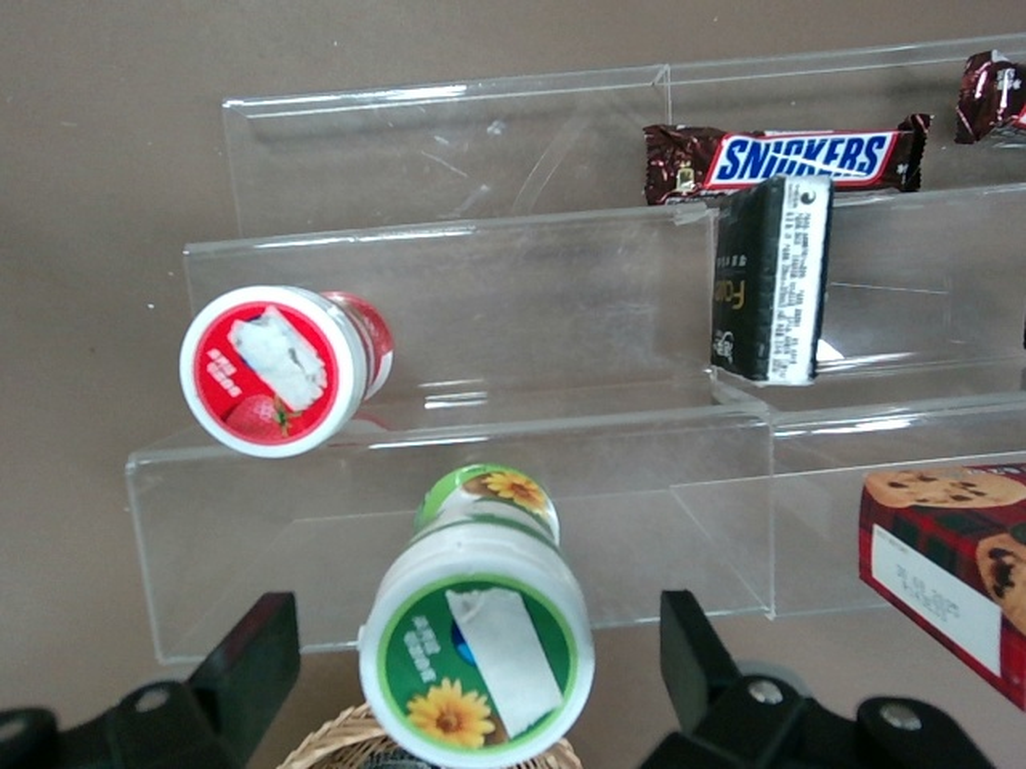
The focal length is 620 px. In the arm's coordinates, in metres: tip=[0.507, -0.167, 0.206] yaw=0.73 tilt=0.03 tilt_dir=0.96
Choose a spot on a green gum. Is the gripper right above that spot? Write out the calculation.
Green gum: pixel (476, 633)
Spot straight below the gripper: (481, 597)
Error right in the image ≈ -0.001 m
Error up in the image ≈ -0.001 m
Image right, in the arm's axes = (cos(yaw), sin(yaw)) = (cos(0.73), sin(0.73)) = (0.745, 0.667)
Image up, in the arm's axes = (-sin(yaw), cos(yaw)) = (-0.667, 0.745)
Move = error right · image right + error up · image up = -0.001 · (0.745, 0.667) + (-0.001) · (-0.667, 0.745) = (0.000, -0.001) m
New position = tip + move = (0.507, -0.167) + (0.000, -0.001) = (0.507, -0.168) m
Distance to move = √(0.000² + (-0.001)²) = 0.001 m
Lined up (within 0.02 m)? 0.001 < 0.02, so yes
